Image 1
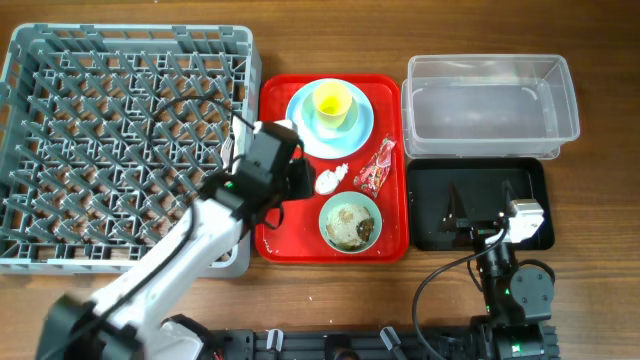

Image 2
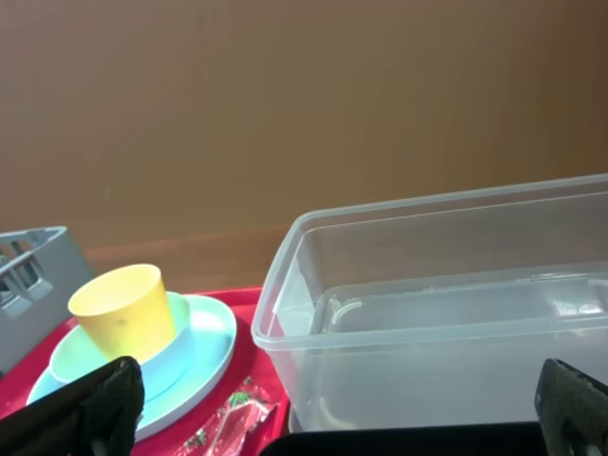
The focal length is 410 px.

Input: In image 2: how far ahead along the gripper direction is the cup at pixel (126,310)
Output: 19.6 cm
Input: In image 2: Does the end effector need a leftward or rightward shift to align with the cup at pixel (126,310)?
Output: Left
